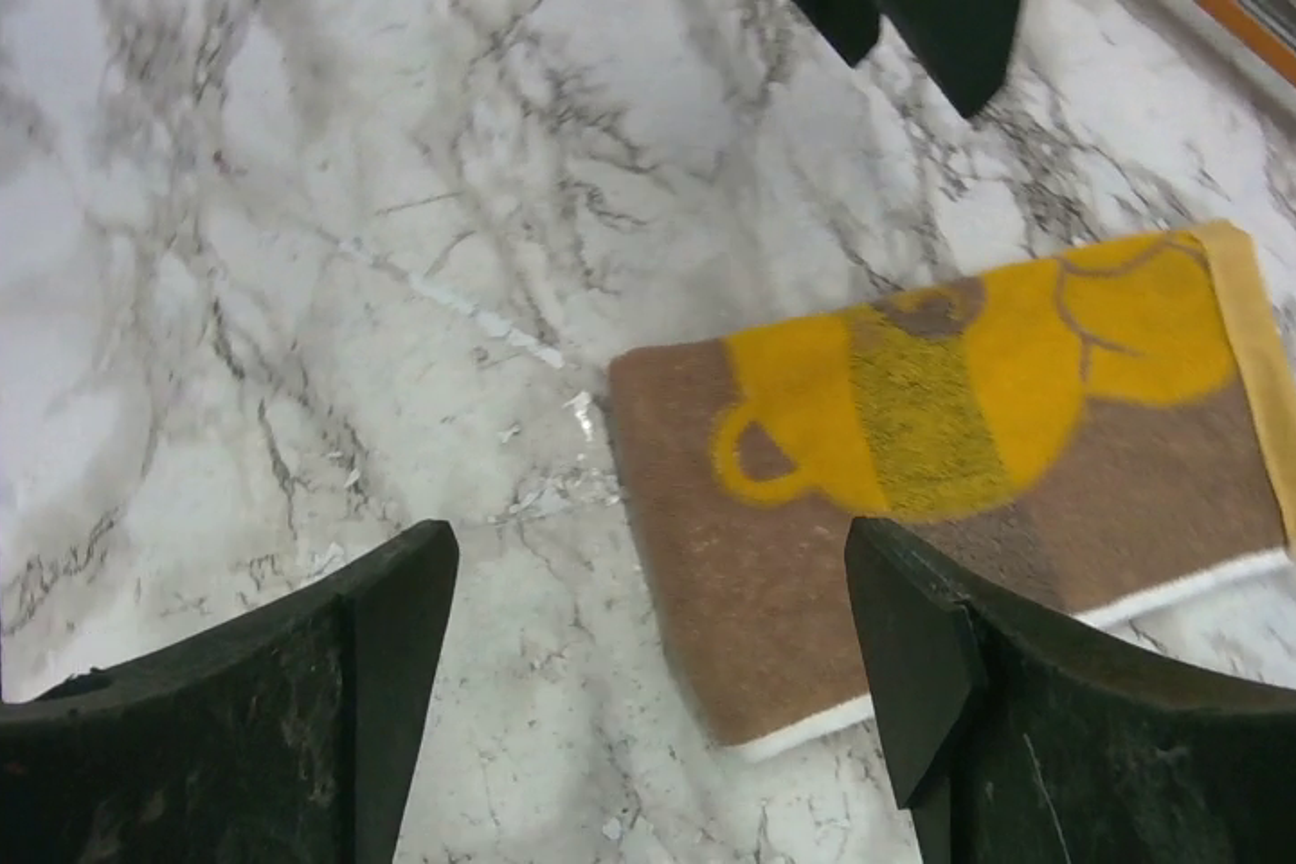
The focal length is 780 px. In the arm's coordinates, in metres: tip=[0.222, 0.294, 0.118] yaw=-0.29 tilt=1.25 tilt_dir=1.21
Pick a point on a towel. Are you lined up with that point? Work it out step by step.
Towel: at (1044, 409)
Where the gripper would land, going straight down: (600, 614)
Error right in the picture ≈ 0.156 m
Error up in the picture ≈ 0.072 m
Picture right, in the arm's axes = (cos(yaw), sin(yaw)) = (cos(-0.29), sin(-0.29)) = (0.958, -0.286)
Picture up, in the arm's axes = (-sin(yaw), cos(yaw)) = (0.286, 0.958)
Move = error right × picture right + error up × picture up = 0.156 × (0.958, -0.286) + 0.072 × (0.286, 0.958) = (0.170, 0.024) m
Target = tip + move = (0.222, 0.294) + (0.170, 0.024) = (0.392, 0.318) m
Distance to move = √(0.170² + 0.024²) = 0.172 m
Lined up (within 0.02 m)? 0.172 ≥ 0.02, so no
